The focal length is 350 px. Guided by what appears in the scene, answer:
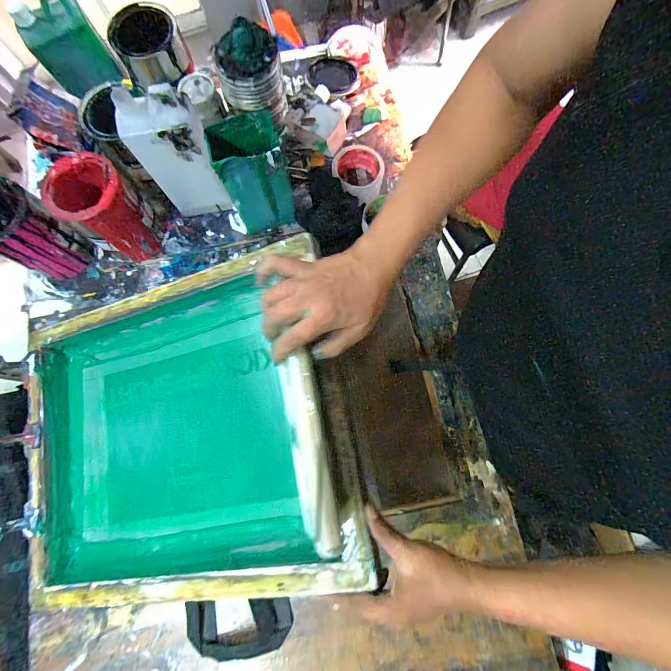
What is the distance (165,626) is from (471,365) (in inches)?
24.29

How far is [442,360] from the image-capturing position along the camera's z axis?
58.0cm

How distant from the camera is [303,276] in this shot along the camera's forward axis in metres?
0.349

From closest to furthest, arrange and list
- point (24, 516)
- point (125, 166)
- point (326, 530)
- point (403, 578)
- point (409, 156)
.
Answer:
point (326, 530)
point (403, 578)
point (24, 516)
point (125, 166)
point (409, 156)

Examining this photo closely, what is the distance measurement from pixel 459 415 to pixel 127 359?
536 millimetres

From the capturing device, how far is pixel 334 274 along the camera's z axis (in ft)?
1.150

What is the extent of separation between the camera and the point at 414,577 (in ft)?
1.153

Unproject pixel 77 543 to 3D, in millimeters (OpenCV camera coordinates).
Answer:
(-368, 296, 494)

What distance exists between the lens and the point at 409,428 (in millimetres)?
577

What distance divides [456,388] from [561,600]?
0.954ft

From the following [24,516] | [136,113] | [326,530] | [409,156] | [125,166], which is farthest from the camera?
[409,156]

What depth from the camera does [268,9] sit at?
155.4cm

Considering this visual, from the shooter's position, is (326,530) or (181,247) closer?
(326,530)

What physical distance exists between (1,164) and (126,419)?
6.132ft

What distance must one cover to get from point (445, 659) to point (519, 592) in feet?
0.887

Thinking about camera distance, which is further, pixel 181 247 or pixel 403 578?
pixel 181 247

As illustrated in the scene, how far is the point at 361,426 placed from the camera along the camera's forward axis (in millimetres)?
581

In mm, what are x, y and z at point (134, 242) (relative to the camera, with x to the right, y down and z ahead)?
(-342, -159, 591)

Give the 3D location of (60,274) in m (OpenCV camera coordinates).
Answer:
(-0.494, -0.110, 0.623)

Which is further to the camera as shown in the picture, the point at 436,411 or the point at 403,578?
the point at 436,411

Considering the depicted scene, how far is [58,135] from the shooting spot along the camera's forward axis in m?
0.525

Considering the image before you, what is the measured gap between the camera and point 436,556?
14.25 inches

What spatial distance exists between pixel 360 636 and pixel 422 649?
91mm
